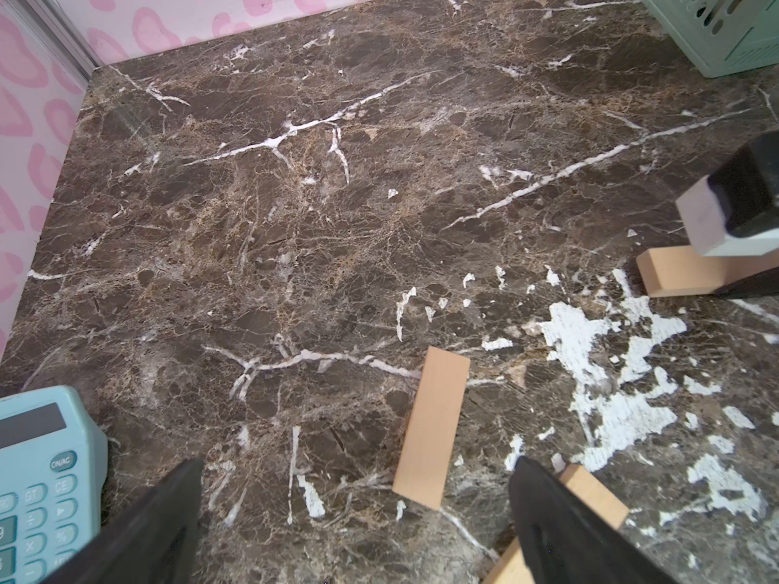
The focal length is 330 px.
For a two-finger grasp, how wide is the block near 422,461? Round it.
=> 3 cm
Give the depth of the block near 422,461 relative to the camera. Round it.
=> 20 cm
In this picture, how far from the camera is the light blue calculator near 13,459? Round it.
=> 22 cm
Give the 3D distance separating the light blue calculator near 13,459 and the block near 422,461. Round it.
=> 27 cm
